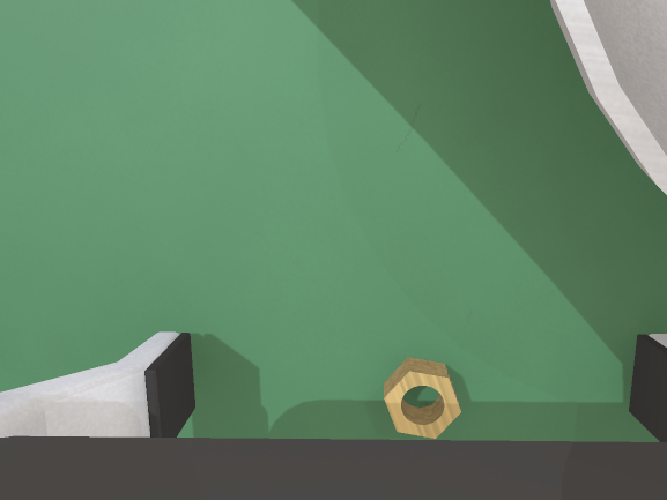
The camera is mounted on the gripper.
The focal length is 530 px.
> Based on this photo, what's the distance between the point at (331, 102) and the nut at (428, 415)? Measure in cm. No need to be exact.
8
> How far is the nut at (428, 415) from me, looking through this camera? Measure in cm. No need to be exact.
13
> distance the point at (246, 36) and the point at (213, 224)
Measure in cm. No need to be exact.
4
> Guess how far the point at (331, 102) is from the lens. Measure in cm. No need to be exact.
12
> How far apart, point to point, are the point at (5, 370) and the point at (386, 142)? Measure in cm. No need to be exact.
12
